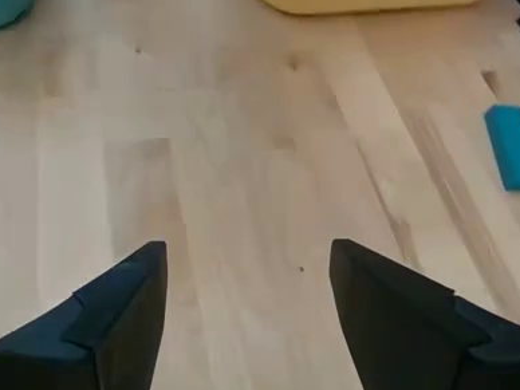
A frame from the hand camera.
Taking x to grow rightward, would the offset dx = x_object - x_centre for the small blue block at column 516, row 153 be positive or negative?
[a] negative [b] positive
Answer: b
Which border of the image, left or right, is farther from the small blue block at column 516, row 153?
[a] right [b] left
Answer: b
